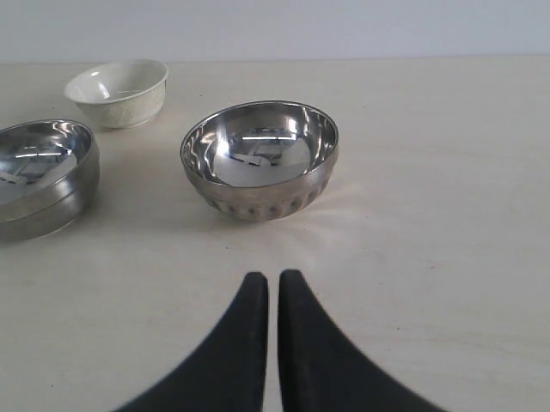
<question>Could you work out how far sideways the hand must move to line up with the smooth steel bowl at (259, 159), in centimeters? Digits only. Use signs: + is right.</question>
<answer>-1.0</answer>
